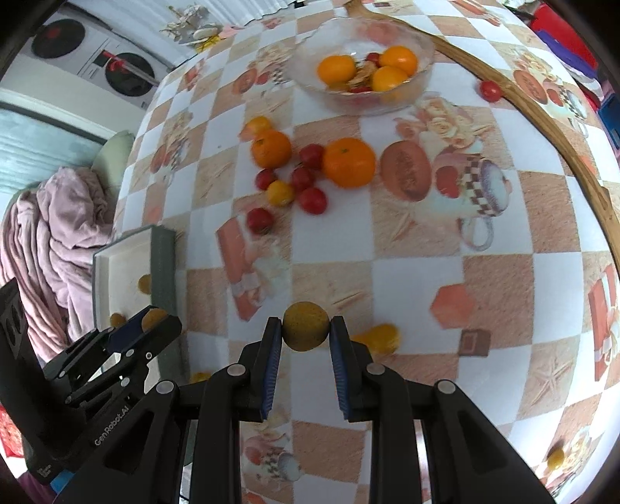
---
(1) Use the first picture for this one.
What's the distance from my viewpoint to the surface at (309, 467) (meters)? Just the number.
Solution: 0.160
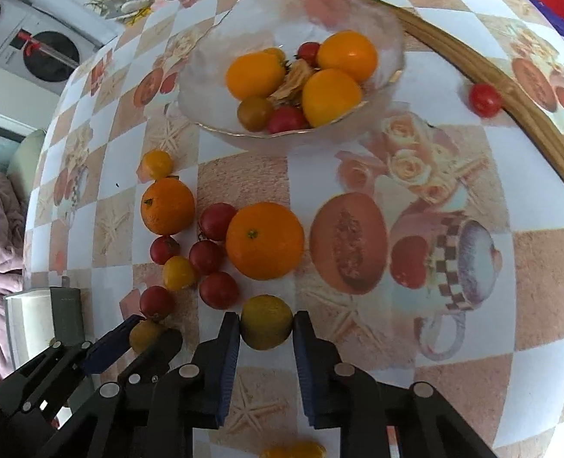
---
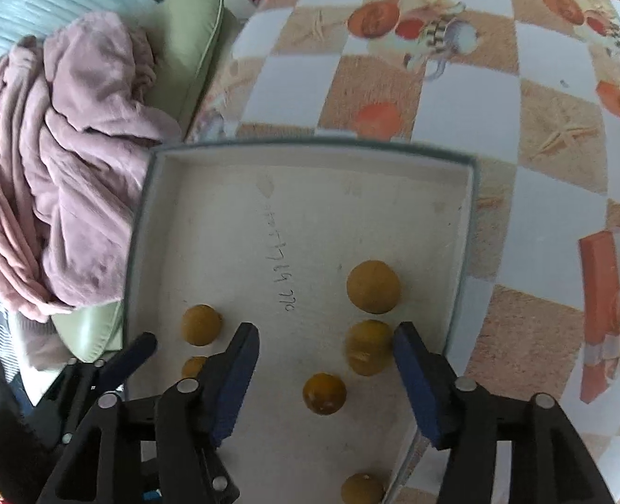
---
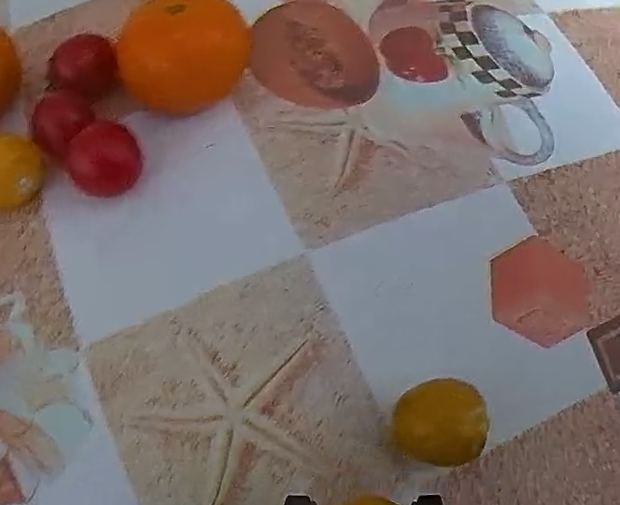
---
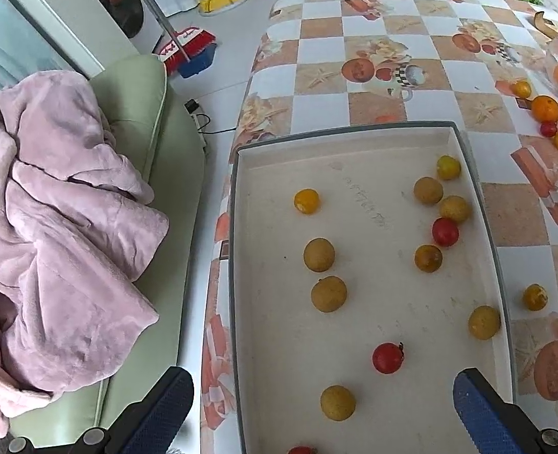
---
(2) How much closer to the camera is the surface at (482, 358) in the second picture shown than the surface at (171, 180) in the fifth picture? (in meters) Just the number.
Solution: 0.665
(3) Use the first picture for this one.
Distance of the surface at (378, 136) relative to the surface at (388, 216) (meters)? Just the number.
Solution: 0.070
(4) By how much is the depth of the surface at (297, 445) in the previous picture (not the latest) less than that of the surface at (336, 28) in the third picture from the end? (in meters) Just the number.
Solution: 0.047
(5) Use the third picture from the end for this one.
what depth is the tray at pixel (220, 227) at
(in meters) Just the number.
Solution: 0.188
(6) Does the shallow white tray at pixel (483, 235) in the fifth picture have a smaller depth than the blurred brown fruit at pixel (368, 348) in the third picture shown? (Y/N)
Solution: N
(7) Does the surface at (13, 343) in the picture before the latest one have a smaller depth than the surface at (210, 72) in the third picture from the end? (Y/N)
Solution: Y
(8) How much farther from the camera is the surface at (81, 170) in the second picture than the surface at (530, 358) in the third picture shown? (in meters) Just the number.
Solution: 0.130
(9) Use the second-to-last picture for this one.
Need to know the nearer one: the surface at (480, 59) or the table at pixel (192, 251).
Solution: table at pixel (192, 251)
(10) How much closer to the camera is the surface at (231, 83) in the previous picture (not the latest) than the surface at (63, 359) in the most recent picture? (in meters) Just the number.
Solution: 0.220
